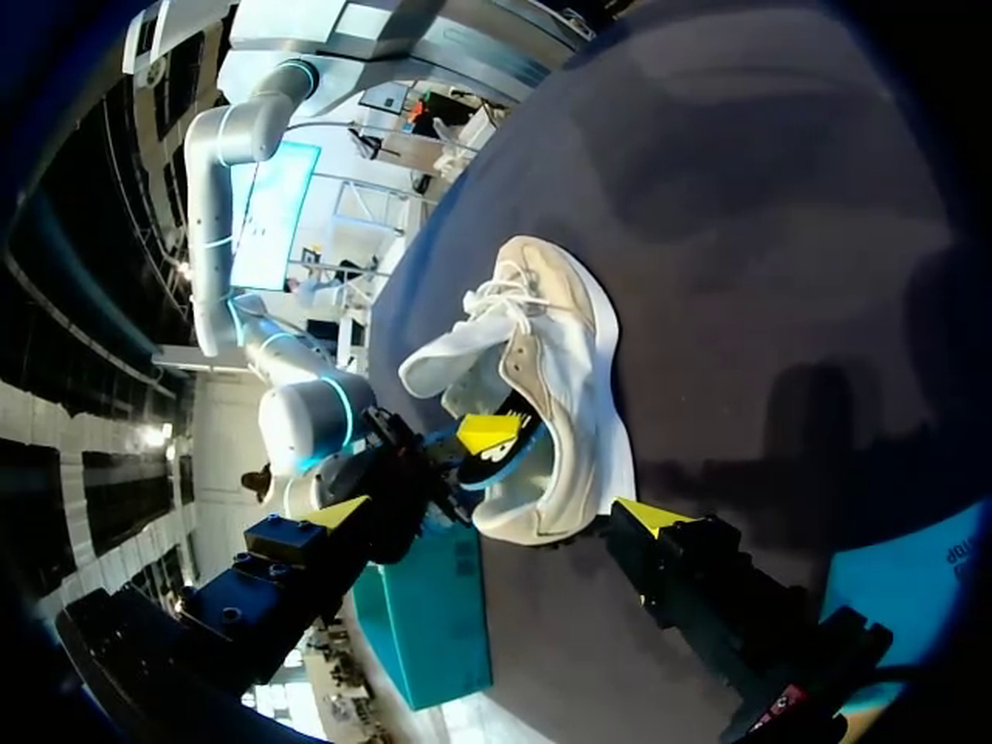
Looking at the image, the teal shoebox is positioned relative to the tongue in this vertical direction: down.
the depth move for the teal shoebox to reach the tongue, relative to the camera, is closer
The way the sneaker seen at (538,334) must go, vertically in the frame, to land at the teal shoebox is down.
